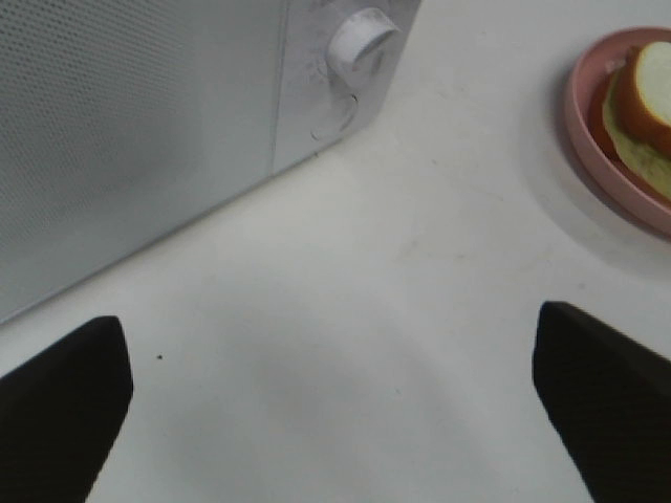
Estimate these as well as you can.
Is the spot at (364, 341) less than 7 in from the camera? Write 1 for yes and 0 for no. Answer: 0
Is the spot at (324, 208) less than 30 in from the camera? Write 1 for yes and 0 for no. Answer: 1
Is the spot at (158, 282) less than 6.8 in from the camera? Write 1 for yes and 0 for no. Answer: 0
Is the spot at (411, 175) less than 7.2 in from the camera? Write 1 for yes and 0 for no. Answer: 0
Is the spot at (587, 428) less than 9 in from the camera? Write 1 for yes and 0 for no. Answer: 1
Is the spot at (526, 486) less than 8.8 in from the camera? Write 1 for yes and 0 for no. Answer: 0
